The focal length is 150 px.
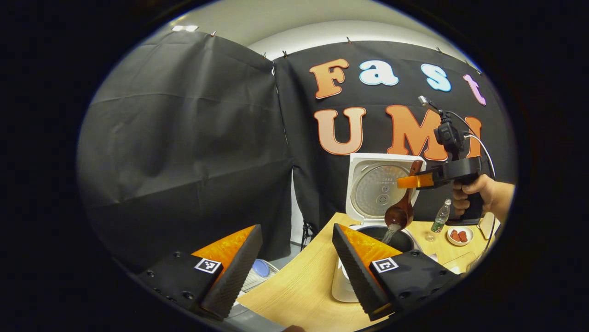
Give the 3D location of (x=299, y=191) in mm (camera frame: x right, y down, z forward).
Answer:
(47, 203, 1101)

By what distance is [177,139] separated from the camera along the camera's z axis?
0.414m

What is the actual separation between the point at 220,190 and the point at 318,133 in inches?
28.05

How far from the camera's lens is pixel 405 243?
28.6 centimetres

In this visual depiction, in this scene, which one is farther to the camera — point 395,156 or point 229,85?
point 229,85

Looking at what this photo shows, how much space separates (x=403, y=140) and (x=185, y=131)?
99.4 cm

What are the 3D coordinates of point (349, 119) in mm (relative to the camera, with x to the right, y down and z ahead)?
(326, -320, 764)

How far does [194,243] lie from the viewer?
0.442m

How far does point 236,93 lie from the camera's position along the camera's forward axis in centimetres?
67.0

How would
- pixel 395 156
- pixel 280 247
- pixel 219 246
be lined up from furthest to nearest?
pixel 280 247
pixel 395 156
pixel 219 246

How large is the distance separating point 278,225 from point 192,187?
73.5 cm

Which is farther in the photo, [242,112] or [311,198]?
[311,198]

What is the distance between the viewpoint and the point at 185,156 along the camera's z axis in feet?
1.446

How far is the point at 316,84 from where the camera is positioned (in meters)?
0.845

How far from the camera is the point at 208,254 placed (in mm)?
77

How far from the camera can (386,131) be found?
0.643 m

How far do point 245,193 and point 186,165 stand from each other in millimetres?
339

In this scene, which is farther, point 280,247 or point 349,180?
point 280,247

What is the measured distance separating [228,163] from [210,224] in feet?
1.060

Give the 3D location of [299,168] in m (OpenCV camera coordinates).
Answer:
(0.046, 0.005, 1.083)

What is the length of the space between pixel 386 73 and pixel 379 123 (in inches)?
14.62

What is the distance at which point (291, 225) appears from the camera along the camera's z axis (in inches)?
46.51

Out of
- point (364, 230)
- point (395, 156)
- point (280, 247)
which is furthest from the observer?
point (280, 247)
